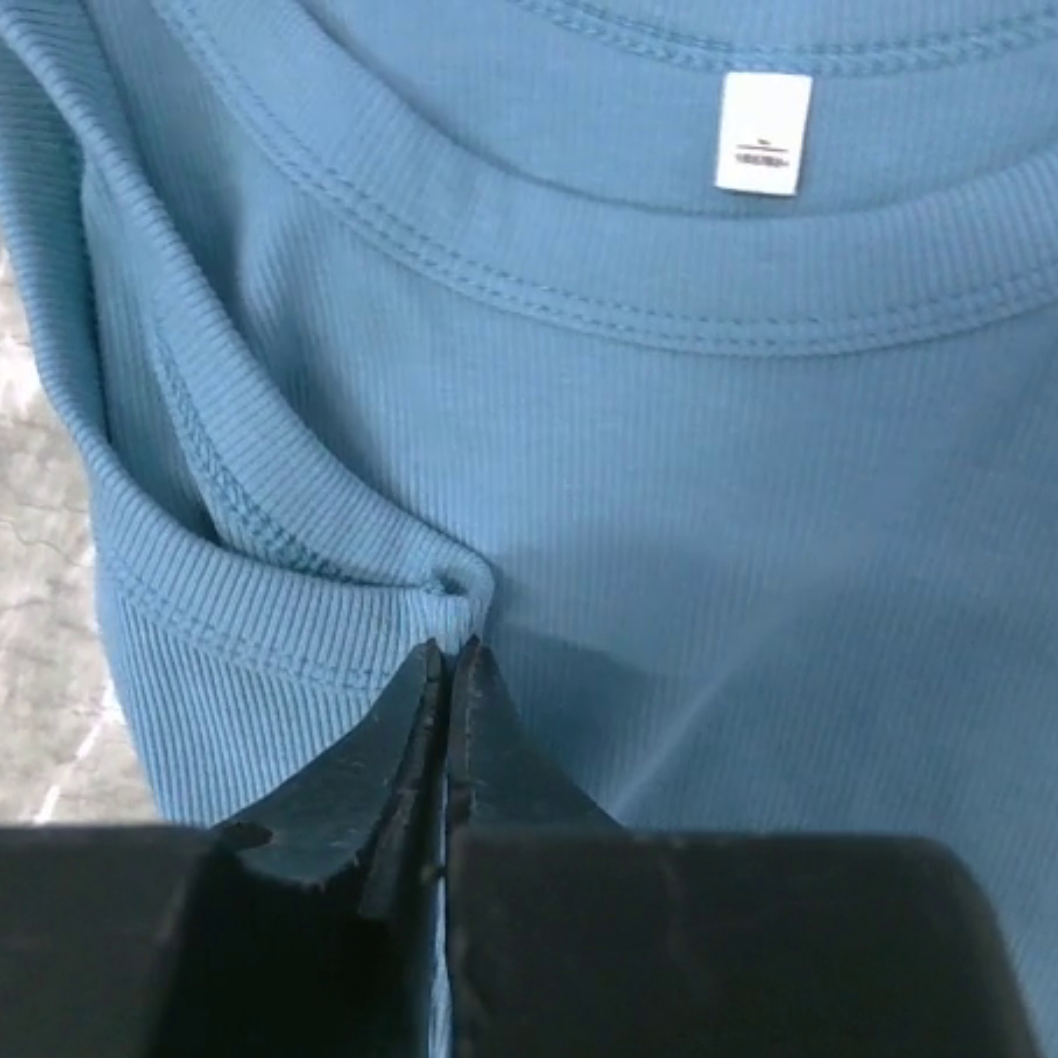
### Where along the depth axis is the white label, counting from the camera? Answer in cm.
~13.2 centimeters

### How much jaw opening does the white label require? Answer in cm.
~1.2 centimeters

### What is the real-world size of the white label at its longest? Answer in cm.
~1.7 centimeters

